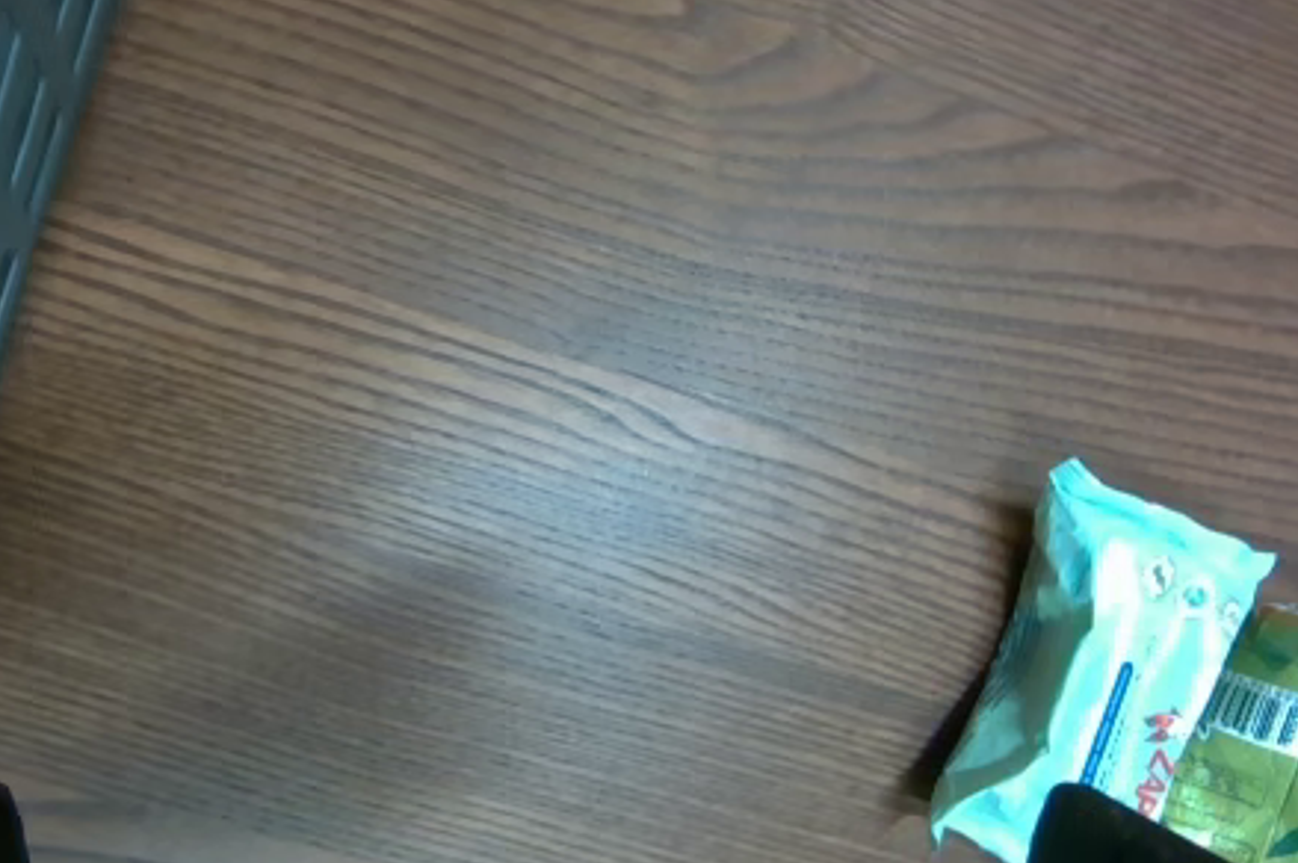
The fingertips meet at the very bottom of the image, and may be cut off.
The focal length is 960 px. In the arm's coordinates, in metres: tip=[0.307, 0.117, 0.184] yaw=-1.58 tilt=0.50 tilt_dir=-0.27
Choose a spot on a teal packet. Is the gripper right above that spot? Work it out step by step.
Teal packet: at (1139, 583)
Spot straight below the gripper: (415, 628)
Offset right in the image: about 0.214 m
Offset up in the image: about 0.015 m
Image right, in the arm's axes = (cos(yaw), sin(yaw)) = (cos(-1.58), sin(-1.58)) = (-0.009, -1.000)
Image up, in the arm's axes = (-sin(yaw), cos(yaw)) = (1.000, -0.009)
Move = offset right * image right + offset up * image up = 0.214 * (-0.009, -1.000) + 0.015 * (1.000, -0.009) = (0.013, -0.214) m
New position = tip + move = (0.307, 0.117) + (0.013, -0.214) = (0.320, -0.097) m
Distance to move = sqrt(0.013^2 + (-0.214)^2) = 0.214 m
Lined up (within 0.02 m)? 0.214 >= 0.02, so no
